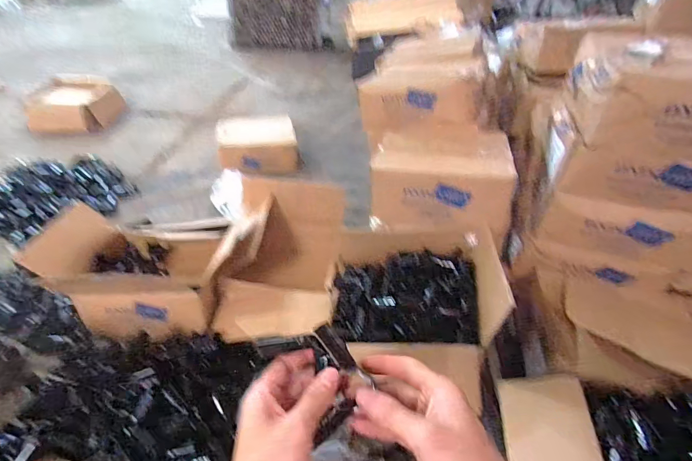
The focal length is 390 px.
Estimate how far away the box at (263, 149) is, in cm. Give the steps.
Edges: (216, 145), (298, 145)
Real size ≈ 35.8 cm
Apparent size = 298 − 216 = 82 px
Depth = focal length × real size / apparent size = 390 × 35.8 / 82 = 170.3 cm
